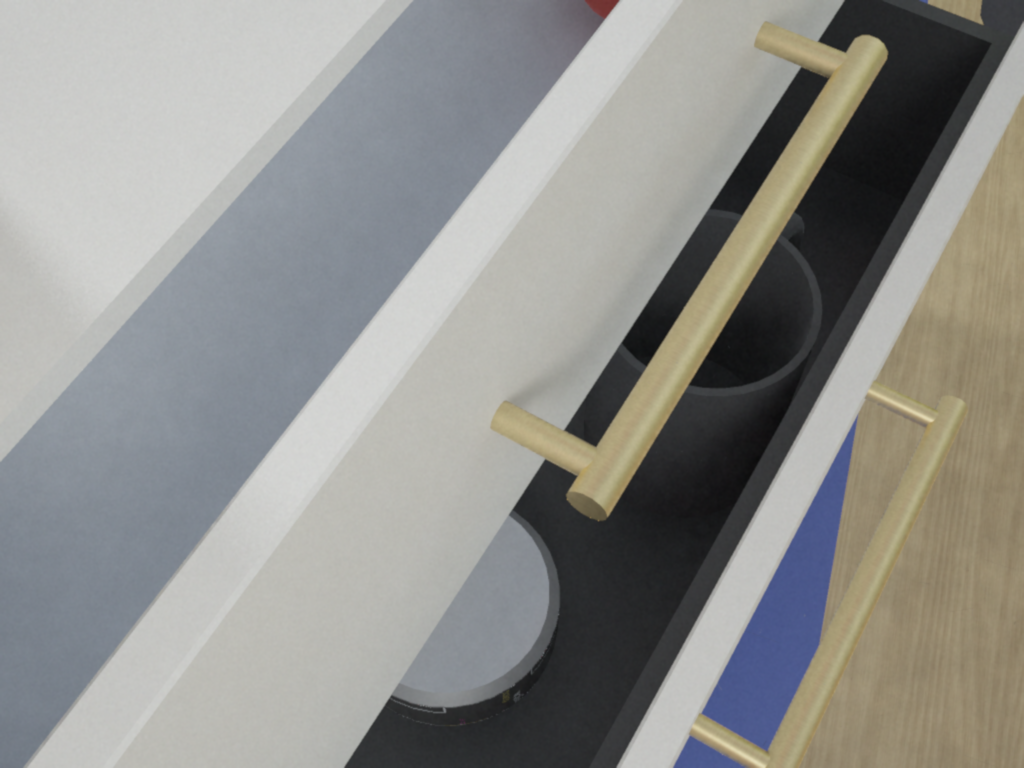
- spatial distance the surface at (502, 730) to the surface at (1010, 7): 20.3 inches
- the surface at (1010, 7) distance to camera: 27.9 inches
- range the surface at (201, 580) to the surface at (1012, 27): 26.1 inches
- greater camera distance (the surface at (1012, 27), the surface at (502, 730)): the surface at (1012, 27)
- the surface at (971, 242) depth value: 67.3 inches
